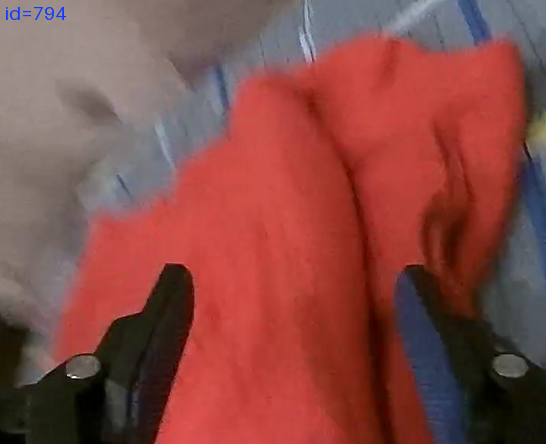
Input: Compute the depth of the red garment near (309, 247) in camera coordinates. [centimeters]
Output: 16.0 centimetres
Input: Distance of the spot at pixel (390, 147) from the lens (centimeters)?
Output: 16.8 centimetres
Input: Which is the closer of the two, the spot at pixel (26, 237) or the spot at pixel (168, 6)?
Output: the spot at pixel (168, 6)
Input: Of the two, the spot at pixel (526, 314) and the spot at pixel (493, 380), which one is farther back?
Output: the spot at pixel (526, 314)
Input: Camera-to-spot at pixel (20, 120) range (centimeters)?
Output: 49.9 centimetres
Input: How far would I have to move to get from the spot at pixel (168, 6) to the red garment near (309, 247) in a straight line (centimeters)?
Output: 27.5 centimetres
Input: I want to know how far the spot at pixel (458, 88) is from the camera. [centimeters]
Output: 15.1 centimetres
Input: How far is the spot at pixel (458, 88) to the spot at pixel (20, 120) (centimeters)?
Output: 51.2 centimetres
